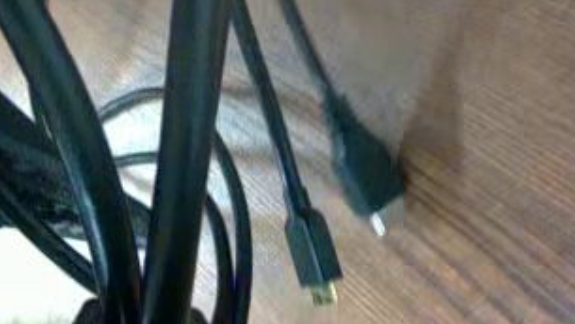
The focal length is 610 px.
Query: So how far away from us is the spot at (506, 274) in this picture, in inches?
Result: 8.8 in
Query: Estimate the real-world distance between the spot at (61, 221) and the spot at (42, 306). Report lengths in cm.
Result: 23.0 cm
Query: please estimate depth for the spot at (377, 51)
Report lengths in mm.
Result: 241 mm
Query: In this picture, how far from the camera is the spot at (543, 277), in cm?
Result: 21.7 cm
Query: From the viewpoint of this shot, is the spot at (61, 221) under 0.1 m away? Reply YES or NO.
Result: NO
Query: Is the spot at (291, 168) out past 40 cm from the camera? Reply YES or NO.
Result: NO
